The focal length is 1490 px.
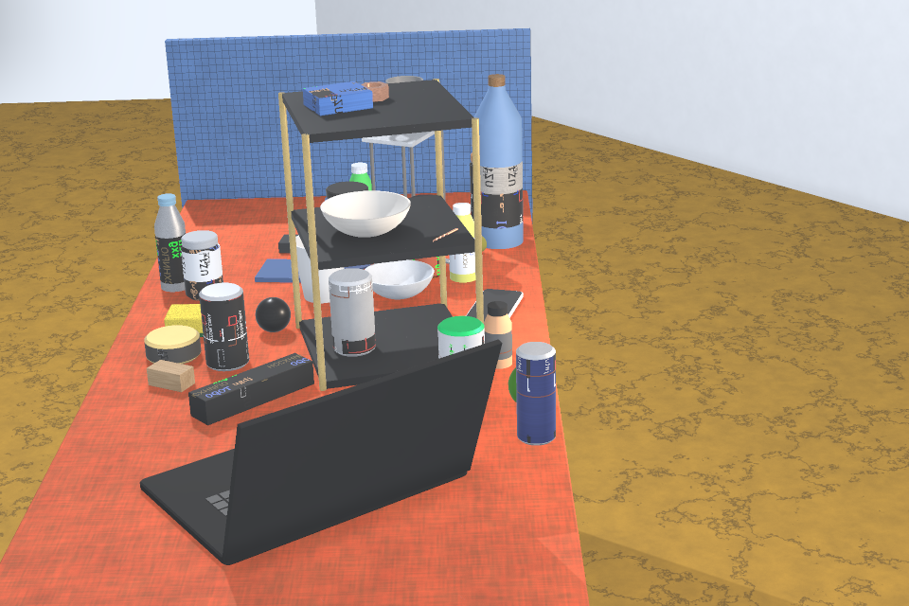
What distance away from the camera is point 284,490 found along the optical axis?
68.39 inches

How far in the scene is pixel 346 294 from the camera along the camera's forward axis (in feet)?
7.331

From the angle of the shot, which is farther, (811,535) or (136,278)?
(136,278)

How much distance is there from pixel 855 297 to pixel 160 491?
9.905ft

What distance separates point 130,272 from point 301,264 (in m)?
2.492

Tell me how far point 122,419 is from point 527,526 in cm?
64.8

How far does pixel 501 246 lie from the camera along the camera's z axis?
272.6 centimetres

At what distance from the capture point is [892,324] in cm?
428.2

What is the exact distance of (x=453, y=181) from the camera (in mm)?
3032

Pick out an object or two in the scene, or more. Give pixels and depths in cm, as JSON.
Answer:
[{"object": "jar", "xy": [201, 261], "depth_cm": 250.4}, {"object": "bottle", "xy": [500, 330], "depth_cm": 222.6}]

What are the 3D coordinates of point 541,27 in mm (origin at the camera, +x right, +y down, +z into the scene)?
(363, -1153, 6265)

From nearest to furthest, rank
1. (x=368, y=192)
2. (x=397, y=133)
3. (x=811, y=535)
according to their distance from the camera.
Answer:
1. (x=397, y=133)
2. (x=368, y=192)
3. (x=811, y=535)

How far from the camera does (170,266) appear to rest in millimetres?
2561

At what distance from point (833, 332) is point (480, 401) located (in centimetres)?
259.5

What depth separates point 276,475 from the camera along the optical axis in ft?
5.613

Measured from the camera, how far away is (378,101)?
220.7 centimetres

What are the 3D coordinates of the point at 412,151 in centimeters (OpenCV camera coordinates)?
(-7.3, -26.3, 260.1)
